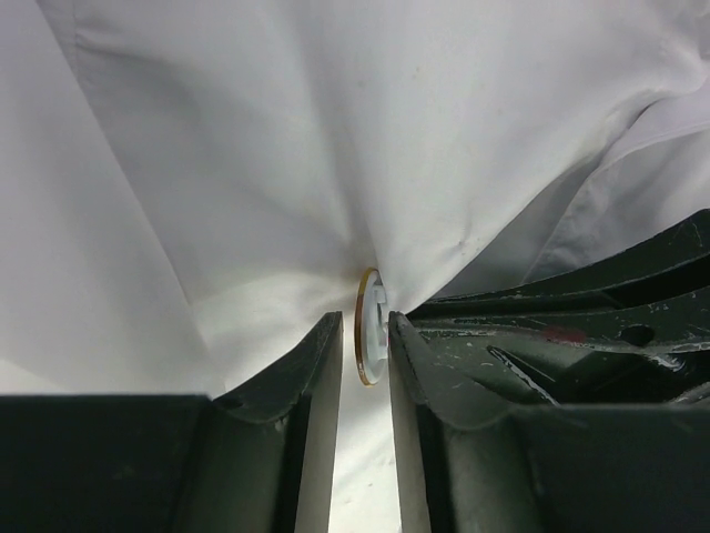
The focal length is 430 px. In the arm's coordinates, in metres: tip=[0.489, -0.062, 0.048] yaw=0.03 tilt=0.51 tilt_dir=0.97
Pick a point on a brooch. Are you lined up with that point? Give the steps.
Brooch: pixel (368, 341)
Where the gripper would land: (360, 318)
Gap right in the image ~ 0.003 m
Gap up in the image ~ -0.009 m
Image right, in the arm's axes = (cos(yaw), sin(yaw)) = (cos(0.03), sin(0.03)) = (1.000, 0.030)
Image up, in the arm's axes = (-sin(yaw), cos(yaw)) = (-0.030, 1.000)
Move = gap right * image right + gap up * image up = 0.003 * (1.000, 0.030) + (-0.009) * (-0.030, 1.000) = (0.003, -0.009) m
Goal = tip + move = (0.489, -0.062) + (0.003, -0.009) = (0.492, -0.071) m
Distance to move = sqrt(0.003**2 + (-0.009)**2) = 0.009 m
Lined up (within 0.02 m)? 0.009 < 0.02, so yes
